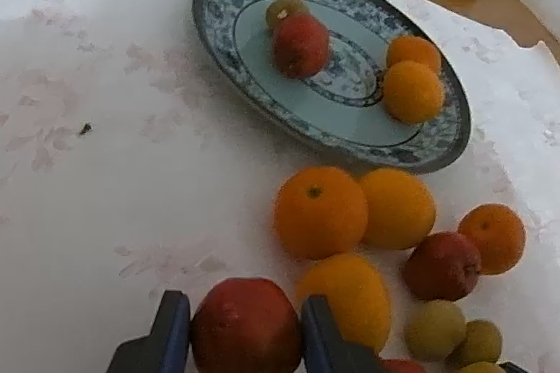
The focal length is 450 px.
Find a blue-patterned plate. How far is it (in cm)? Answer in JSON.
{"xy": [333, 110], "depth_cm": 22.2}
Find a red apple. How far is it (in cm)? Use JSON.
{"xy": [301, 45], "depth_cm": 20.5}
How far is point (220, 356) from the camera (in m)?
0.109
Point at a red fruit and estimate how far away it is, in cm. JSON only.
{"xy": [245, 329], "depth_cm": 10.9}
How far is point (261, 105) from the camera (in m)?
0.185
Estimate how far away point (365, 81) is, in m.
0.248
